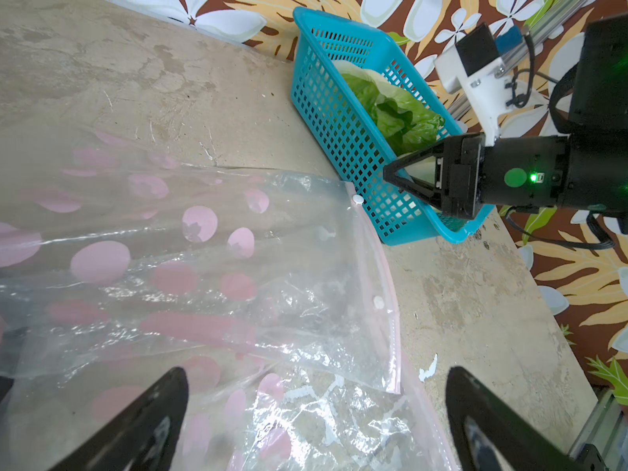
Can you tell how far the spot at pixel (277, 309) is from the camera? Reply in plain English. Answer: Estimated at 279 mm.
Can you tell how far the spot at pixel (230, 74) is from the camera? Reply in plain English. Answer: Estimated at 394 mm.
Can you tell how far the spot at pixel (437, 431) is from the camera? Reply in plain English. Answer: Estimated at 310 mm.
Can you tell how far the spot at pixel (42, 113) is from the camera? Reply in plain English. Answer: Estimated at 251 mm.
Can you tell how far the spot at pixel (28, 79) is from the camera? Reply in plain English. Answer: Estimated at 258 mm.
